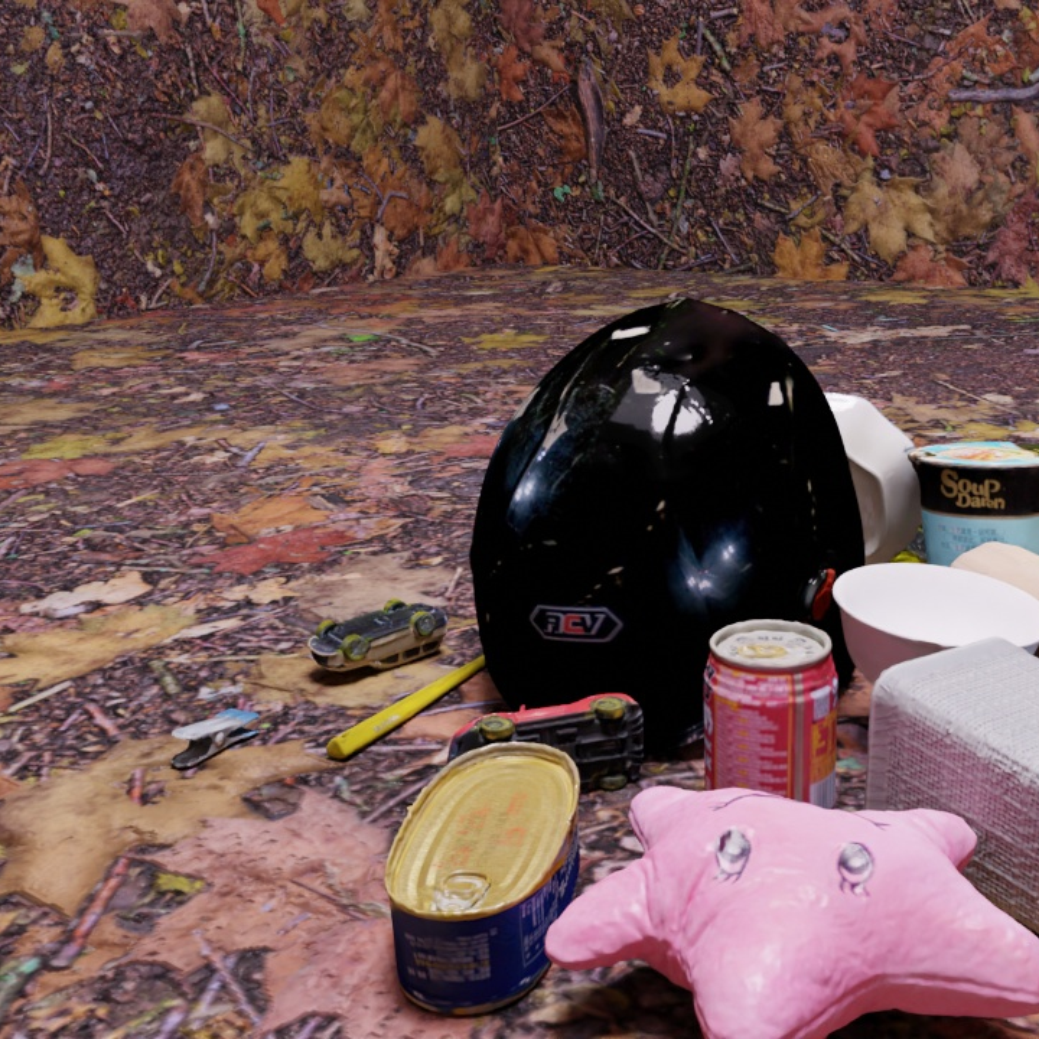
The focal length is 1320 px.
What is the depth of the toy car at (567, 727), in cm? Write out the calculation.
Endpoints: (449, 742), (643, 741)
Physical size ~ 10.2 cm
Size in pixels = sqrt((643 - 449)**2 + (742 - 741)**2) = 194 px
Distance from the camera = focal length * physical size / size in pixels = 1320 * 10.2 / 194 = 69.4 cm
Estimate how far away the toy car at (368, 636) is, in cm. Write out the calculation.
Endpoints: (313, 659), (446, 616)
Physical size ~ 9.1 cm
Size in pixels = sqrt((446 - 313)**2 + (659 - 616)**2) = 140 px
Distance from the camera = focal length * physical size / size in pixels = 1320 * 9.1 / 140 = 85.8 cm
